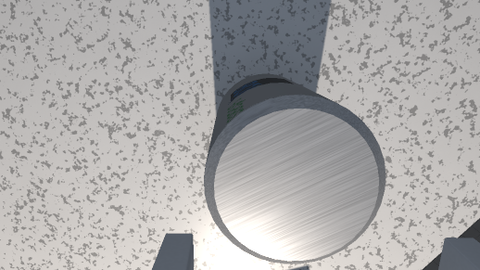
> How far left or right should I steer the arm to line up with the can in m?
Left: 0.002 m
> For the can, give the up-or-down offset from the gripper's boresight in the wrist image. Give it in m.
Up: 0.012 m
> what depth is the can at
Give it in m.
0.121 m
> How far is the point at (454, 151) from my fingertips in m?
0.200 m
